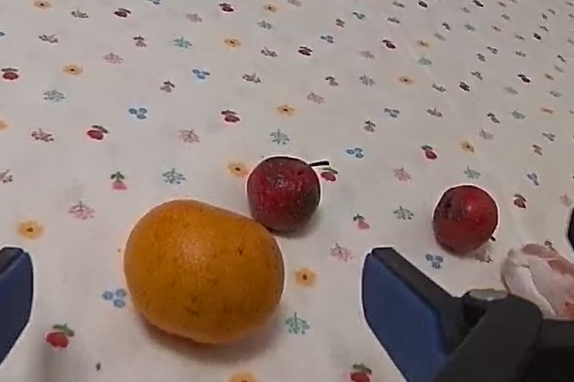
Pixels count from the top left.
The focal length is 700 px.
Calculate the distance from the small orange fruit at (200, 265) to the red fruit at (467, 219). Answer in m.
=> ~0.114 m
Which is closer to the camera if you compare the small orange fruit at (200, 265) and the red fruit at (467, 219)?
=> The small orange fruit
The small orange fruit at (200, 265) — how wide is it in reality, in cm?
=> ~4.4 cm
